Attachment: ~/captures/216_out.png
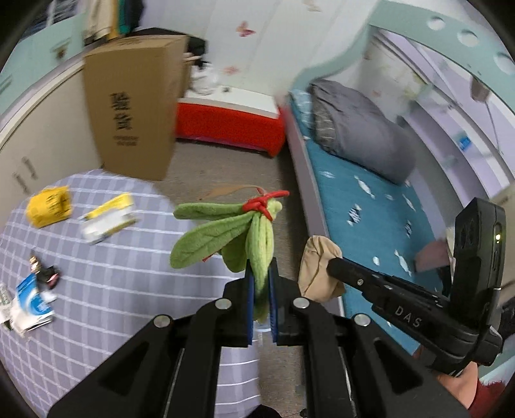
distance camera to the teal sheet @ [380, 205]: 1019 mm
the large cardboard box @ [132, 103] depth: 667 mm
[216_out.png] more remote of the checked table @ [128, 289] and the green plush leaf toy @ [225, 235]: the checked table
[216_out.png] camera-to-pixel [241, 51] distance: 1041 mm
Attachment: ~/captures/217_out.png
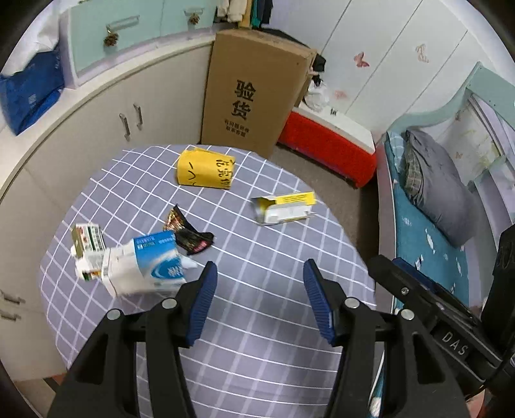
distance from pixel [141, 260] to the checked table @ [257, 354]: 200 mm
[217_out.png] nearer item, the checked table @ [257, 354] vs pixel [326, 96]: the checked table @ [257, 354]
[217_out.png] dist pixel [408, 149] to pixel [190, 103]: 1442 mm
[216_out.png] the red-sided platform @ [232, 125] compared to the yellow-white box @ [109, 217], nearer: the yellow-white box
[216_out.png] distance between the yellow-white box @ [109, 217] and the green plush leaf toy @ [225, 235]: 226 mm
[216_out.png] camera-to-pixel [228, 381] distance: 200 mm
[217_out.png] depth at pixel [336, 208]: 1352 mm
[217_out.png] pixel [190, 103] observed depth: 844 mm
